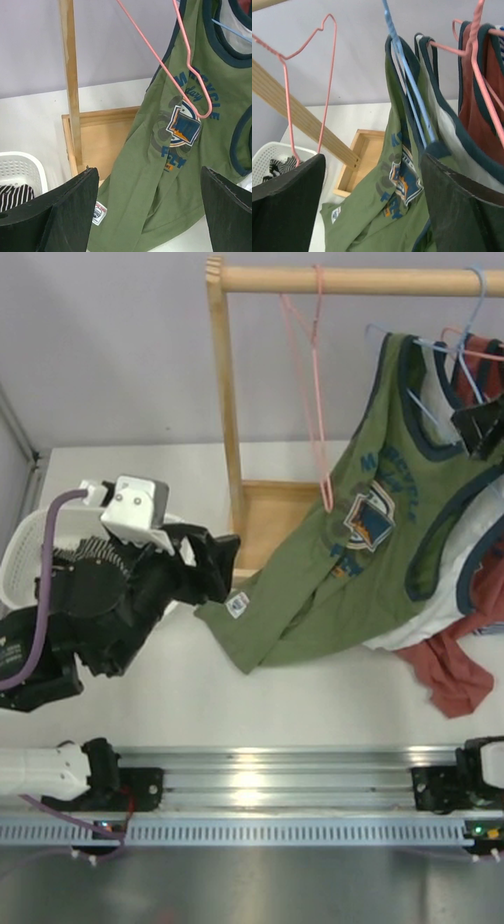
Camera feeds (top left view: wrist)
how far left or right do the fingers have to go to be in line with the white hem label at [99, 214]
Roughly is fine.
left: 11 cm
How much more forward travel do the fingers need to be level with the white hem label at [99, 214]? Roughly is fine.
13 cm
